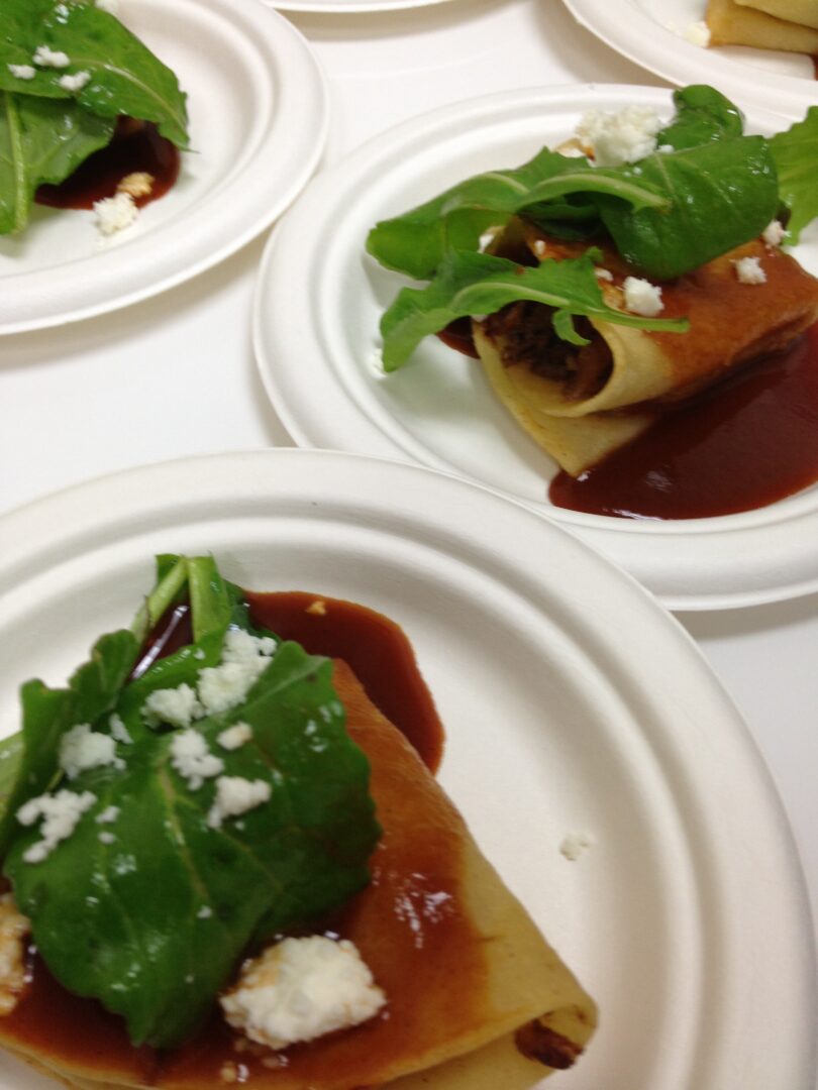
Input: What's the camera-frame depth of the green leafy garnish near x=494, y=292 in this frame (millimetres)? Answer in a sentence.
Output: The distance between the lens and the green leafy garnish near x=494, y=292 is 265 millimetres.
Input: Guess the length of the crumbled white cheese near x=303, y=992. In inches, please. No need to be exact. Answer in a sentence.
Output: From one end to the other, the crumbled white cheese near x=303, y=992 is roughly 1 inch.
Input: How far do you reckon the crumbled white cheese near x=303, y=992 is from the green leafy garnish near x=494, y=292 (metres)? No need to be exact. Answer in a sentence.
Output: The Euclidean distance from the crumbled white cheese near x=303, y=992 to the green leafy garnish near x=494, y=292 measures 0.15 metres.
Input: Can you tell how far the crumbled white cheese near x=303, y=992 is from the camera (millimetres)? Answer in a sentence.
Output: The crumbled white cheese near x=303, y=992 has a depth from the camera of 188 millimetres.
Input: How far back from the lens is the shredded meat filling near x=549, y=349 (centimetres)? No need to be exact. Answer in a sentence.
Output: Looking through the camera, the shredded meat filling near x=549, y=349 is about 29 centimetres away.
